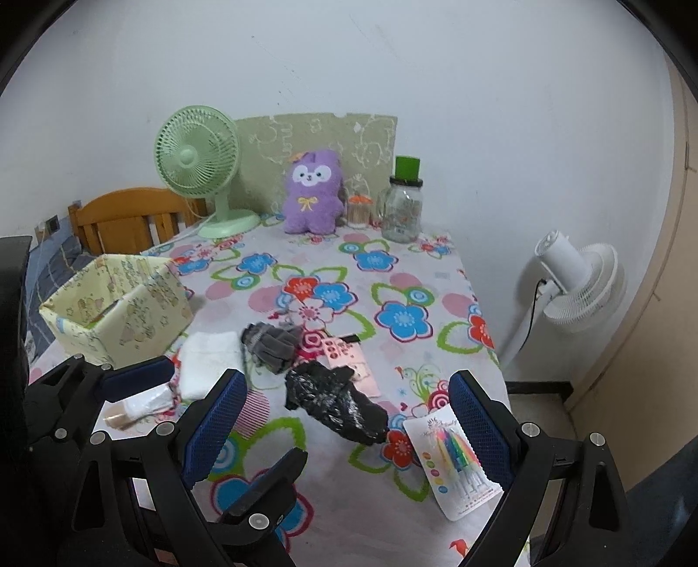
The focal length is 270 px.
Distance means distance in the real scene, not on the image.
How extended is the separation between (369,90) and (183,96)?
0.552m

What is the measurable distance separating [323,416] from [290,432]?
0.038 m

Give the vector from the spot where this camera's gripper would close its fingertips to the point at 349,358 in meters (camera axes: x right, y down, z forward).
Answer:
(0.002, 0.028, 0.157)

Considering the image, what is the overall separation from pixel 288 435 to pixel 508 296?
79.0cm

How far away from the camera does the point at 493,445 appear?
0.221 ft

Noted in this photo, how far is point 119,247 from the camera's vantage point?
2.697 feet

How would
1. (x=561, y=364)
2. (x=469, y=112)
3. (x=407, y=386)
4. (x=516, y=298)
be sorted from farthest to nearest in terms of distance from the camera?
1. (x=561, y=364)
2. (x=516, y=298)
3. (x=469, y=112)
4. (x=407, y=386)

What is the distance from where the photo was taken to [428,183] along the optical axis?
614mm

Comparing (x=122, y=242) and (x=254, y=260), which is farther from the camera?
(x=122, y=242)

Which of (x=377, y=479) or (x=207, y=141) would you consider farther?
(x=207, y=141)

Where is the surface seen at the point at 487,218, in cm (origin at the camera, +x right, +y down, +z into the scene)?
(37.8, -21.8, 63.3)

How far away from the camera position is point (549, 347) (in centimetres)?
85.6

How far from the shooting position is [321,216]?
568 millimetres

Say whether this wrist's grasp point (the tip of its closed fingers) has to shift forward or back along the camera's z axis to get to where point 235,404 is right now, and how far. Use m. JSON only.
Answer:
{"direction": "back", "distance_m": 0.033}

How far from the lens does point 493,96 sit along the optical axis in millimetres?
442

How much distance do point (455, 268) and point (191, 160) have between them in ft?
1.887

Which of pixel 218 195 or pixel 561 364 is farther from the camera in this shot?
pixel 561 364

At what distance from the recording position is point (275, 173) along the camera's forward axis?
2.141 feet

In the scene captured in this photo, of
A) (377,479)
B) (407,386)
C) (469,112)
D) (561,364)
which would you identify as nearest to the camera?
(377,479)

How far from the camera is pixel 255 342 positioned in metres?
0.268

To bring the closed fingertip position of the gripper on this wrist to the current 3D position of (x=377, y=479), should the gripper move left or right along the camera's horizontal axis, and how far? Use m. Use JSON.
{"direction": "right", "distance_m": 0.024}

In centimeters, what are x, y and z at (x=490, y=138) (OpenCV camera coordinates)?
(35.6, -39.8, 51.2)

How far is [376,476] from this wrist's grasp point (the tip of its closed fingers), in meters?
0.128

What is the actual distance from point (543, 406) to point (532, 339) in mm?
454

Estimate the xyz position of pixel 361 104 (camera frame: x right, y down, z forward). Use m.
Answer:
(0.035, -0.469, 0.523)

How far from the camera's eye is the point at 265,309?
36.5cm

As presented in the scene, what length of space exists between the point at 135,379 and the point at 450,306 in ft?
1.289
